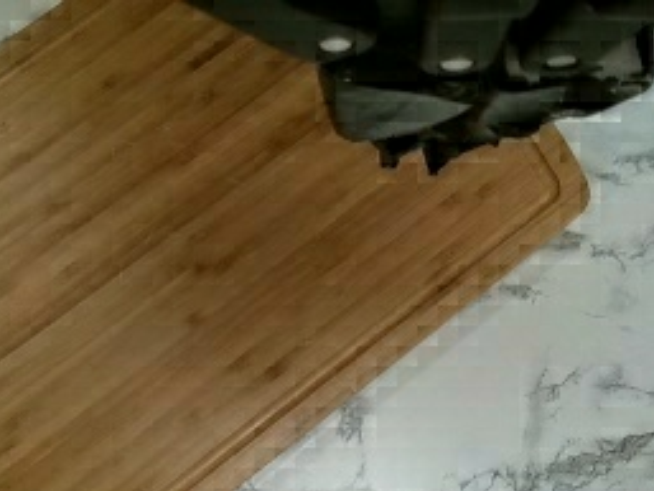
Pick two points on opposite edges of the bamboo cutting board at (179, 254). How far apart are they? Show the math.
True span ≈ 29.3 cm
Endpoints: (10, 42), (315, 424)
Span in pixels = sqrt((315 - 10)^2 + (424 - 42)^2) = 489 px
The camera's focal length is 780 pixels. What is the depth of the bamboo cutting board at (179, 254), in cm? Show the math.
Depth = focal length * true span / span in pixels = 780 * 29.3 / 489 = 46.7 cm
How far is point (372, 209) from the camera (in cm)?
44.9
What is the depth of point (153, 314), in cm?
44.2
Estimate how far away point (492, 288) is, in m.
0.450
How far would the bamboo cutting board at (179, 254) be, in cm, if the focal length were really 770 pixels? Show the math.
Depth = focal length * true span / span in pixels = 770 * 29.3 / 489 = 46.1 cm
